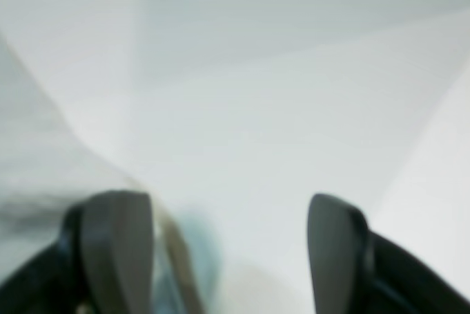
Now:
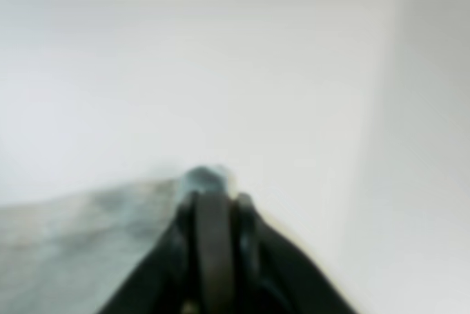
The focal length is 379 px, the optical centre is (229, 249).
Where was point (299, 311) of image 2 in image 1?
on the gripper
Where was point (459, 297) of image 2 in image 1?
out of view
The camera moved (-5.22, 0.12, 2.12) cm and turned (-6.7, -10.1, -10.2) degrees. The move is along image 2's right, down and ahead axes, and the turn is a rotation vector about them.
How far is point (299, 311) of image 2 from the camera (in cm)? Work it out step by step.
Same point in image 1: it moves with the camera, so can't triangulate
Estimated depth ≈ 7.3 cm
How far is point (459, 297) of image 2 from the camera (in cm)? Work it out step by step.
Same point in image 1: out of view, so can't triangulate
Estimated depth ≈ 13.1 cm
